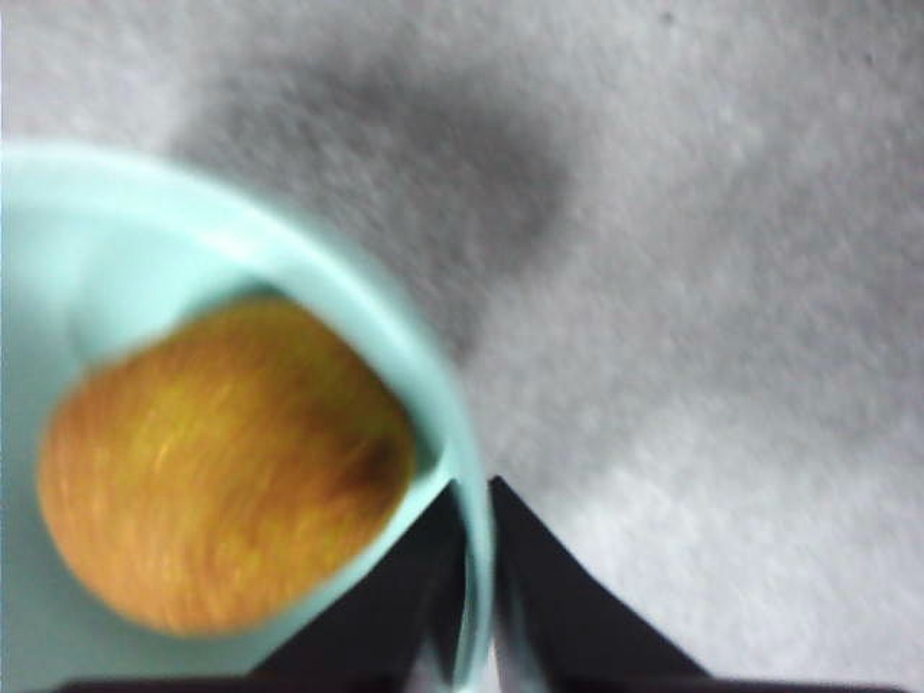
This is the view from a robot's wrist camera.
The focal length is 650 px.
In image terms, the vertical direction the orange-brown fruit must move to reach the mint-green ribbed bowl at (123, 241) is up.
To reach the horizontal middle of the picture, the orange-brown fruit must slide right.
